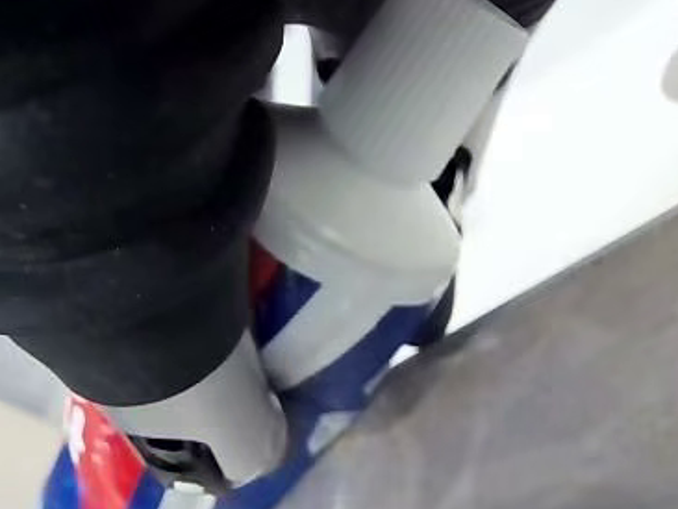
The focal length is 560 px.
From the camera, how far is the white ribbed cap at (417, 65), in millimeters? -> 86 mm
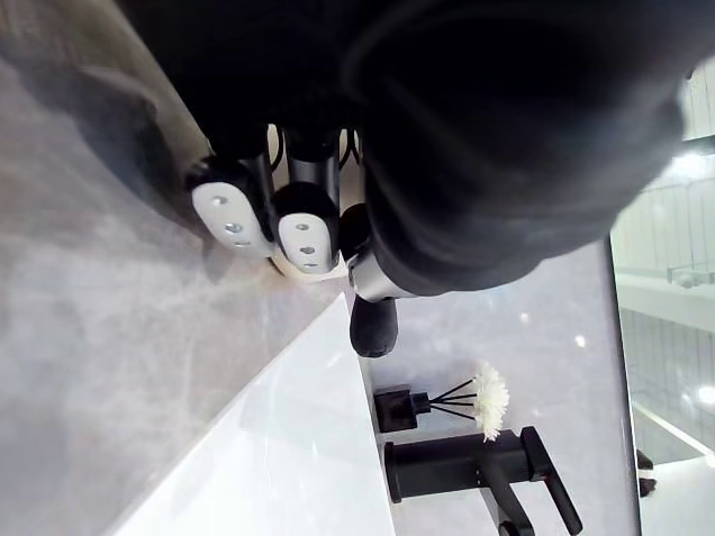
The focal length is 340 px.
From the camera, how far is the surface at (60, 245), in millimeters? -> 63 mm
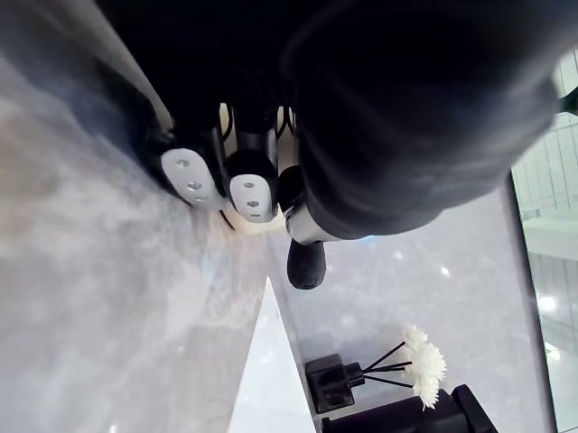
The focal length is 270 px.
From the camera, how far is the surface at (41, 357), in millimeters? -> 43 mm
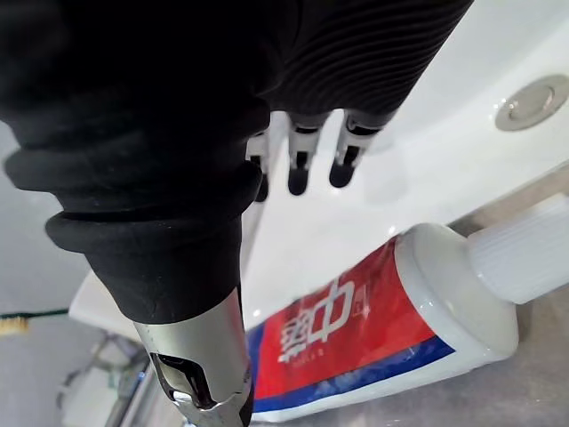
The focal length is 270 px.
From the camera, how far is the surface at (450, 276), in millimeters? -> 106 mm
